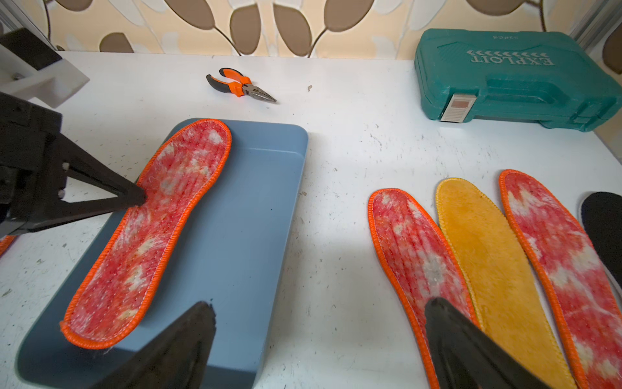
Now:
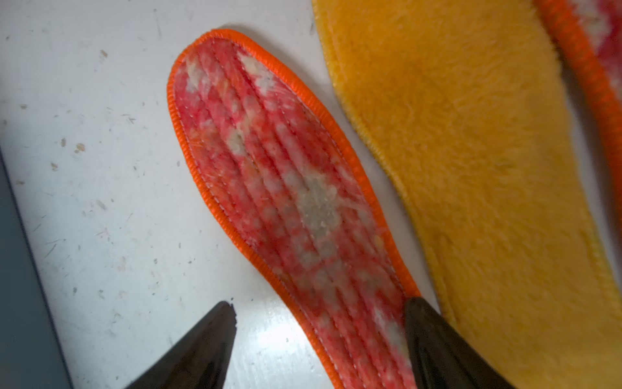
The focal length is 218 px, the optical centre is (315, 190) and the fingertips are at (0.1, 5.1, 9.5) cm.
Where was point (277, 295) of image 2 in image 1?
[402, 307]
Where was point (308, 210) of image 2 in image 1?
[428, 270]
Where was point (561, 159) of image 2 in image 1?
[532, 291]
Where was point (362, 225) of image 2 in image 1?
[455, 286]
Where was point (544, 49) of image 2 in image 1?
[521, 251]
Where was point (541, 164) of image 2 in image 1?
[525, 291]
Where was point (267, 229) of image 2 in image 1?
[406, 270]
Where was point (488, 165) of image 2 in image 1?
[504, 283]
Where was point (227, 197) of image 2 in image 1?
[389, 249]
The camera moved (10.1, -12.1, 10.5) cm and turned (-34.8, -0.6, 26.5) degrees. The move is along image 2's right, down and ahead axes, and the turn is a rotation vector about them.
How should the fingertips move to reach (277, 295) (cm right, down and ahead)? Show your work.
Match in image 1: (402, 307)
Lens distortion: small
Corrected for the turn = (402, 307) rotated by (34.8, 0.6, -26.5) degrees = (410, 122)
Shift in y = 122 - 295 = -173 px
Pixels from centre = 122 - 190 = -68 px
Depth = (focal length × move down - pixels from centre × move ahead) / shift = (218 × (-12.1) - (-68) × 10.5) / (-173) = (-2637.8 - (-714)) / (-173) = -1923.8 / (-173) = 11.1 cm
Right of the camera ≈ -2.0 cm
Down from the camera ≈ 5.0 cm
From the fingertips = (right, down, depth) - fingertips = (-2.0, 5.0, 11.1) - (0.1, 5.1, 9.5) = (-2.1, -0.1, 1.6) cm
Between the fingers? no
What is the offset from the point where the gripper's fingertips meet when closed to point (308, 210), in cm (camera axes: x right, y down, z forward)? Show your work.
Match in image 1: (428, 270)
Lens distortion: small, but non-square pixels can throw off triangulation
Depth ≈ 9.9 cm
Right of the camera = (x - centre x) × depth / focal length = (308 - 315) × 9.9 / 218 = -0.3 cm
Down from the camera = (y - centre y) × depth / focal length = (210 - 190) × 9.9 / 218 = 0.9 cm
From the fingertips = (right, down, depth) - fingertips = (-0.3, 0.9, 9.9) - (0.1, 5.1, 9.5) = (-0.4, -4.2, 0.4) cm
Between the fingers? no
